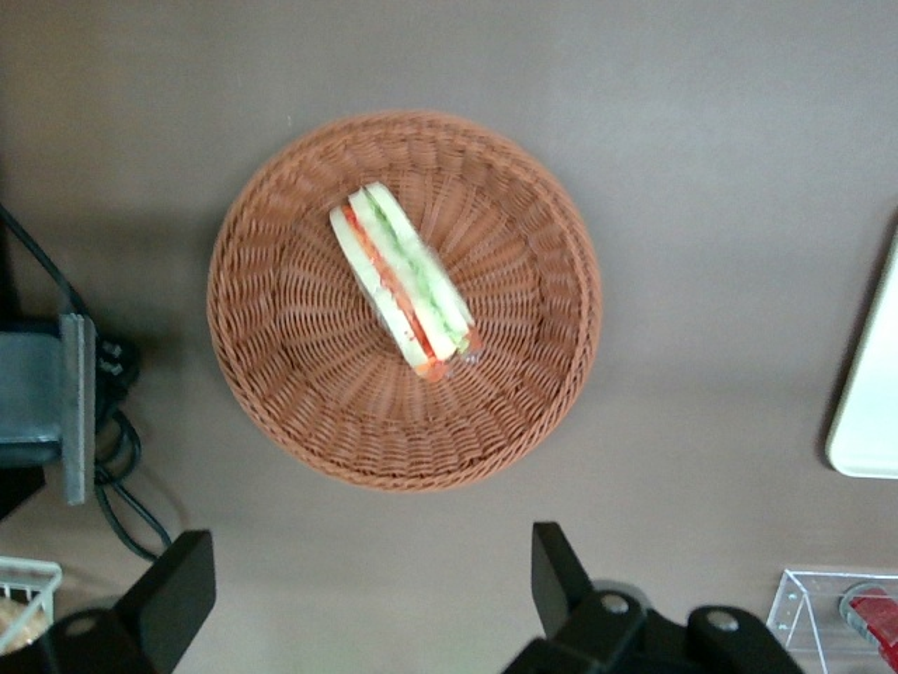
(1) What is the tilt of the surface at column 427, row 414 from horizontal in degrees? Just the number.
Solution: 1
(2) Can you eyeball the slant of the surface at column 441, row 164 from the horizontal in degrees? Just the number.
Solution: 59
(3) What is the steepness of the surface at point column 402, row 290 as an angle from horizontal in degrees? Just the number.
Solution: 42
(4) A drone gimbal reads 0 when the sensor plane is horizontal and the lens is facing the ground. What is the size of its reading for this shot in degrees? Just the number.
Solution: 18
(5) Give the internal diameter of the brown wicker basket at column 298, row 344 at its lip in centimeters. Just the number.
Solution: 27.3
